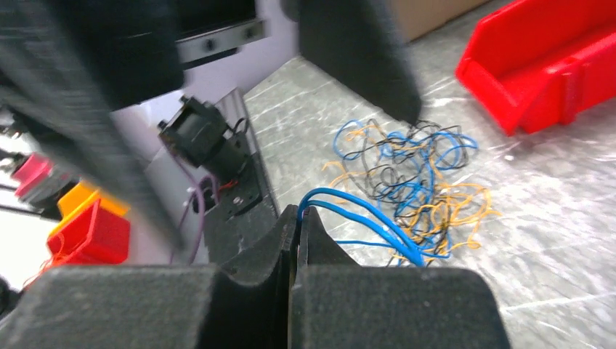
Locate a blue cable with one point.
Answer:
[368, 206]

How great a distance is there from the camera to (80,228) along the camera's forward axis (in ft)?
1.977

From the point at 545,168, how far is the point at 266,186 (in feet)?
1.149

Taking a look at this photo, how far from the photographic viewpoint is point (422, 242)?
0.313 metres

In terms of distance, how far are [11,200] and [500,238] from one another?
1.825 metres

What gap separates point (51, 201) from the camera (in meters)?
1.252

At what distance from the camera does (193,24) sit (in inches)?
5.38

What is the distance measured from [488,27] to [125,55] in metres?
0.359

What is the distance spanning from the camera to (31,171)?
44.46 inches

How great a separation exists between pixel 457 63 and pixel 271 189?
0.321 meters

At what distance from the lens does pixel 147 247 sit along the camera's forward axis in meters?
0.558

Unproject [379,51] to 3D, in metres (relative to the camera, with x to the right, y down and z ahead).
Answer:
(0.023, -0.043, 0.110)

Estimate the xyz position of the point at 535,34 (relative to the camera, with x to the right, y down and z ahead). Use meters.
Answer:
(0.248, -0.154, 0.348)

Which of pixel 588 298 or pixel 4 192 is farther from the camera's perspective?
pixel 4 192

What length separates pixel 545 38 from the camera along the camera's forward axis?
35.3cm

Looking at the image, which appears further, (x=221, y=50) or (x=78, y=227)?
(x=78, y=227)

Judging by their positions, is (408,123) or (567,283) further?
(567,283)

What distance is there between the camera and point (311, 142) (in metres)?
0.499
